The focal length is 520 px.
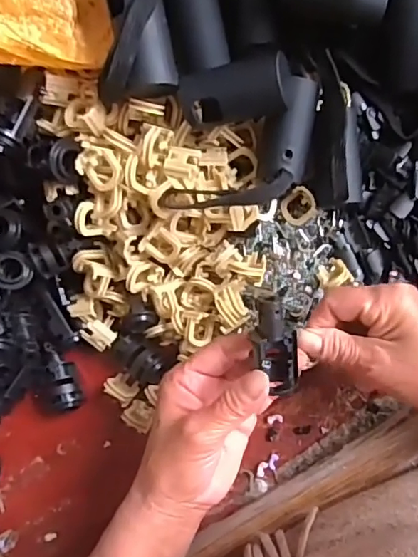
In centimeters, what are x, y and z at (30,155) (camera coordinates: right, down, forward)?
(-10.9, -7.5, 36.0)

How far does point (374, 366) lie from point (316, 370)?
9.6cm

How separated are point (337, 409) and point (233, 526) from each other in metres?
0.113

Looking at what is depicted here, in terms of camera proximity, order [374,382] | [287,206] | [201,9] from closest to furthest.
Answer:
1. [374,382]
2. [201,9]
3. [287,206]

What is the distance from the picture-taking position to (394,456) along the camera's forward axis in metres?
0.343

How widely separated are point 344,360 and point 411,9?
211 mm

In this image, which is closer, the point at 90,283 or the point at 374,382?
the point at 374,382

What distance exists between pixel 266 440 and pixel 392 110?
0.816ft

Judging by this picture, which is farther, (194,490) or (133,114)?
(133,114)

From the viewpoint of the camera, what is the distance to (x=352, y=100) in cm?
36.3

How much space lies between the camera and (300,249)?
372mm

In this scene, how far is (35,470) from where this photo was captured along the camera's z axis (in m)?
0.410

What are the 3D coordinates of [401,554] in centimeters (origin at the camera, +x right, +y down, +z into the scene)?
(8.7, 12.5, 21.3)

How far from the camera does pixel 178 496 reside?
28.6 cm

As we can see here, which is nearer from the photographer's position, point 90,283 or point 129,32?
point 129,32

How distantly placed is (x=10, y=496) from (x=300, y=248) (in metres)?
0.294

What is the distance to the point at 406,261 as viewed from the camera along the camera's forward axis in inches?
14.08

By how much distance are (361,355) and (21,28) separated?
0.889ft

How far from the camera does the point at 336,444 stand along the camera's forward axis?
0.363 metres

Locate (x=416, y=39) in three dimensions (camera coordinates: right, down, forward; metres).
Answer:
(0.129, -0.145, 0.325)

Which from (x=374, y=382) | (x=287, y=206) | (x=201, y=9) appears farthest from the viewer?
(x=287, y=206)

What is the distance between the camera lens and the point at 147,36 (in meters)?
0.313

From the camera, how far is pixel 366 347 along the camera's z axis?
0.941 ft
